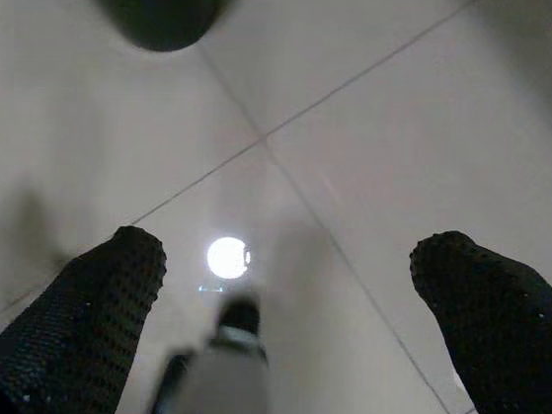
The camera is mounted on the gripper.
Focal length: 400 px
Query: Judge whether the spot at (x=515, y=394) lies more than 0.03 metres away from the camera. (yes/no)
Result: yes
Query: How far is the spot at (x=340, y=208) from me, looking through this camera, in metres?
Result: about 0.630 metres
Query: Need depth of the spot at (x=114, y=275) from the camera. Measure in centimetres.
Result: about 7.4 centimetres
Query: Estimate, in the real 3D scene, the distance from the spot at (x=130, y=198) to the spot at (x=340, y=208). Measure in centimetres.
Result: about 32.7 centimetres
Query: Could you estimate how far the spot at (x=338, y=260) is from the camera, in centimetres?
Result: about 62.3 centimetres
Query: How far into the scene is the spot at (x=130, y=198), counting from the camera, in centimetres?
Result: about 61.8 centimetres
